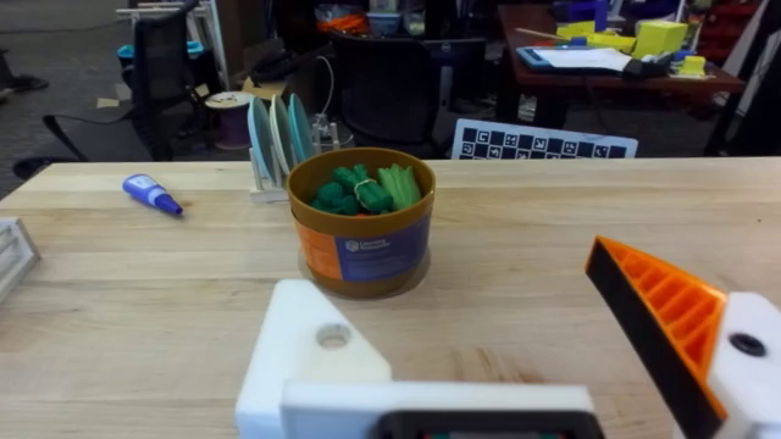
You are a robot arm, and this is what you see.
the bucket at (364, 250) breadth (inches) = 5
